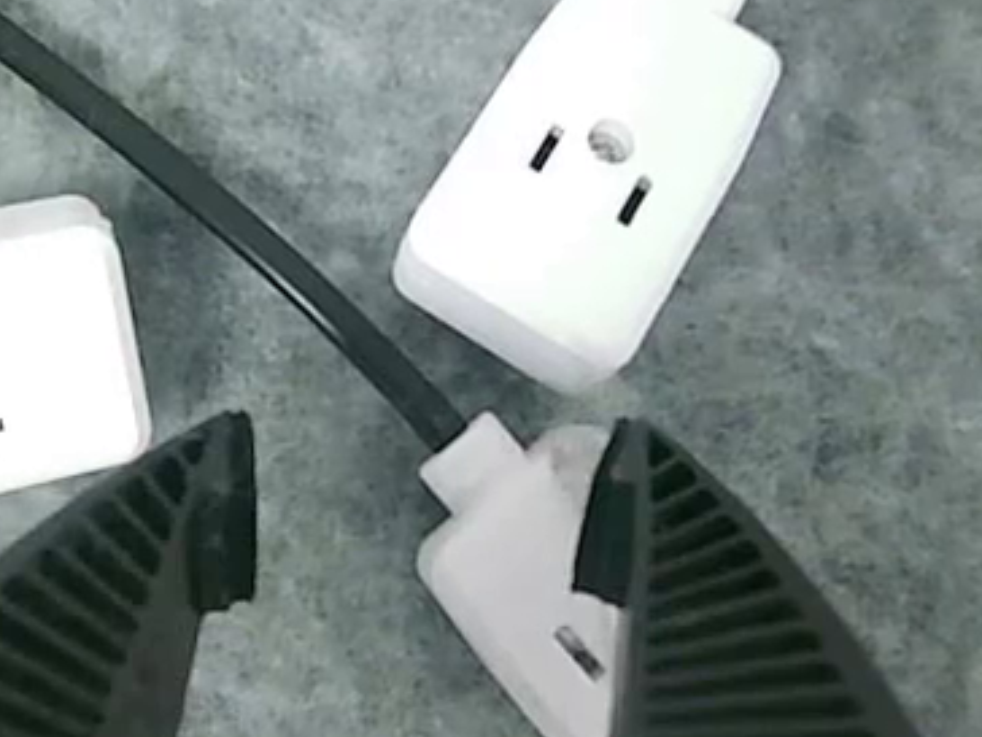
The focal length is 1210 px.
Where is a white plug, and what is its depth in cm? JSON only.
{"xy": [551, 238], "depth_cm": 14.2}
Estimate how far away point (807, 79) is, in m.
0.170
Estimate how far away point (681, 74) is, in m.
0.149
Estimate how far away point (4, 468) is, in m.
0.138
